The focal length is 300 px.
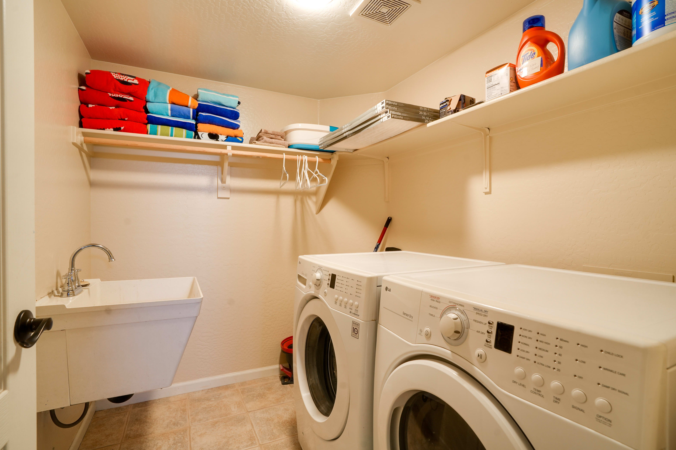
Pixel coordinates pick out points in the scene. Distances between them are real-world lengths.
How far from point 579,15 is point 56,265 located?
2277 millimetres

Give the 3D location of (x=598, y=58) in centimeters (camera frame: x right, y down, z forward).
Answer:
(81, -52, 94)

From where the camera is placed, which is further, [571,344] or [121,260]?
[121,260]

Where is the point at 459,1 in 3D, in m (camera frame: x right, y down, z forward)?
(0.56, -1.04, 1.40)

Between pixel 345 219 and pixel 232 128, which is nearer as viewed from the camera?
pixel 232 128

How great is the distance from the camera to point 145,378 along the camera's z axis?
4.29 feet

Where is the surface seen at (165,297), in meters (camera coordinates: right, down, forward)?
(-1.01, 0.42, 1.76)

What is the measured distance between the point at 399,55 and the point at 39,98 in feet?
5.88

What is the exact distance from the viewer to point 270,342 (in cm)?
233

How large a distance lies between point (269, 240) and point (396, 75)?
5.01 feet

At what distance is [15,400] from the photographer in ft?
2.06

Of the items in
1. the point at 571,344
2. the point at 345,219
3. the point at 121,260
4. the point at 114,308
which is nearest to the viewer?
the point at 571,344

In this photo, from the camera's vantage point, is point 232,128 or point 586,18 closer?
point 586,18

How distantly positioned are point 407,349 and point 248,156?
5.67ft

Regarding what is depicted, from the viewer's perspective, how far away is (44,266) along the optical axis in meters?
1.27

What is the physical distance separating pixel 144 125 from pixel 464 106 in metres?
1.79

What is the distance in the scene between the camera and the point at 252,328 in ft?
7.48

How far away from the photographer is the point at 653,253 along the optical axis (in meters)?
1.05

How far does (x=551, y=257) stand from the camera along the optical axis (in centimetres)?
133

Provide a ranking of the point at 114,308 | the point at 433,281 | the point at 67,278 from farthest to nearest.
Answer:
the point at 67,278 > the point at 114,308 > the point at 433,281

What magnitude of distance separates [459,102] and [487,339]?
1.19 m

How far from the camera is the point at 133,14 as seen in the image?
151 centimetres

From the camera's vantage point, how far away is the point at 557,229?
4.29 ft
